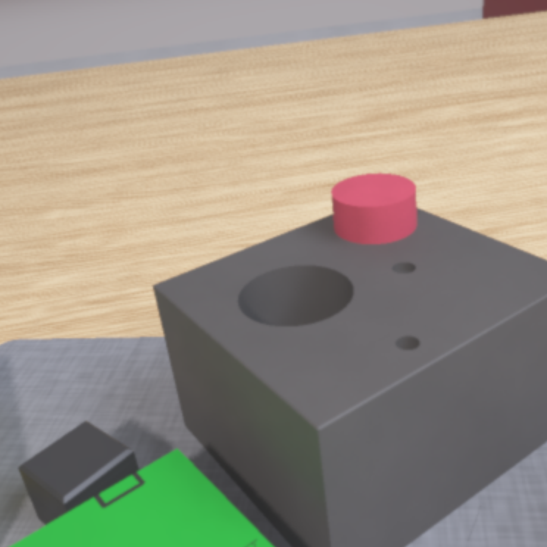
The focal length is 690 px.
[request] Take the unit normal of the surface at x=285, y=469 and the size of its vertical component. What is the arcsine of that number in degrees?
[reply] About 0°.
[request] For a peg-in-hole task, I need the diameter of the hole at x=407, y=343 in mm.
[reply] About 8 millimetres.
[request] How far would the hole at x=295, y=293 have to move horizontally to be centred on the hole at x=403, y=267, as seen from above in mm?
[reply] About 42 millimetres.
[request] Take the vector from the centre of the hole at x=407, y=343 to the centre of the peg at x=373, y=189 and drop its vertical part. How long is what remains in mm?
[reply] About 86 millimetres.
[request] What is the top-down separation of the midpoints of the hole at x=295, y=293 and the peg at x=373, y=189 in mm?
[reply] About 61 millimetres.
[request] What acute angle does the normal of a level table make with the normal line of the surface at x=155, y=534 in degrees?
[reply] About 0°.
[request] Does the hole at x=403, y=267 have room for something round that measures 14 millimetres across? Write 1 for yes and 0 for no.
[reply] 0
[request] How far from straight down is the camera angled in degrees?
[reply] About 61°.
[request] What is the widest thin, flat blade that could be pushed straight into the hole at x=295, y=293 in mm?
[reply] About 42 millimetres.
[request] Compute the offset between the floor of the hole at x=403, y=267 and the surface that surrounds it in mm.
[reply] About 4 millimetres.
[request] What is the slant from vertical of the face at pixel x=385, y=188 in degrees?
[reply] About 90°.
